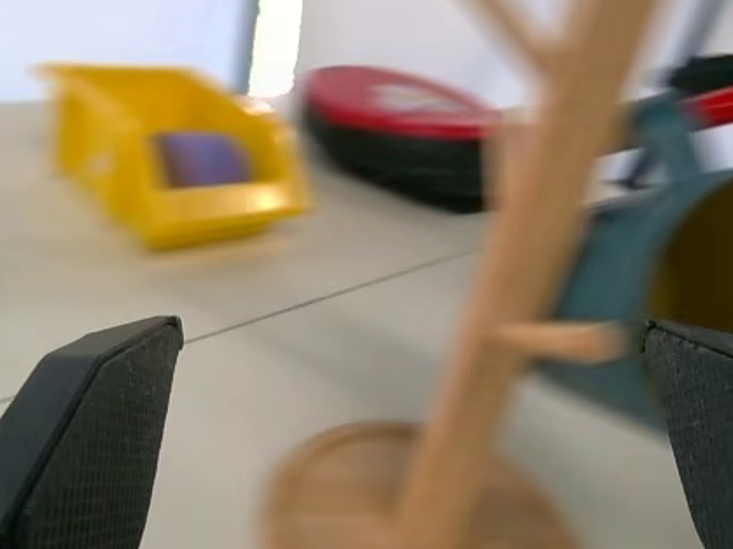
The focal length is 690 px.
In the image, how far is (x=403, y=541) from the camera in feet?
0.83

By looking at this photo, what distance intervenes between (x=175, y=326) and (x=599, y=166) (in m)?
0.13

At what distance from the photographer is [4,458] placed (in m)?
0.06

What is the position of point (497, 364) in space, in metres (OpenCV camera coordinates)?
(0.041, 0.028, 0.215)

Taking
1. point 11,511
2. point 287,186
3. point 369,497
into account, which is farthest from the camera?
point 287,186

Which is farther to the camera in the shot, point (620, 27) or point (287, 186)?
point (287, 186)

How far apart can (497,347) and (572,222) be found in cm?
4.4

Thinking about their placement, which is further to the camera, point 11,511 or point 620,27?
point 620,27

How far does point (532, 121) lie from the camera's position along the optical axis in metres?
0.19

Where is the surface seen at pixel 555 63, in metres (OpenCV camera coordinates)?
(0.049, -0.055, 0.180)

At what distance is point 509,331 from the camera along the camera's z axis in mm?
207

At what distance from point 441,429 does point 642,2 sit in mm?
140

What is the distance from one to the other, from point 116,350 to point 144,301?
316 millimetres

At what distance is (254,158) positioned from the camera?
497mm

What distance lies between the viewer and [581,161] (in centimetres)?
18.7

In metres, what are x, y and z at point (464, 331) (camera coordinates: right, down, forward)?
(0.031, 0.018, 0.219)

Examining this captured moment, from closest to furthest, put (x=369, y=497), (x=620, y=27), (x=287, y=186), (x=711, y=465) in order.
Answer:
(x=711, y=465) → (x=620, y=27) → (x=369, y=497) → (x=287, y=186)

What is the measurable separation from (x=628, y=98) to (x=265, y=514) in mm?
197

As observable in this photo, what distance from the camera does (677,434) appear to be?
9.2cm

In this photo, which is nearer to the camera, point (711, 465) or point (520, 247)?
point (711, 465)

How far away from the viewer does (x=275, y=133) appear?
18.99 inches

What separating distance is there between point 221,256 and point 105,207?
8.4 cm

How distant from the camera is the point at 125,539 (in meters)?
0.08
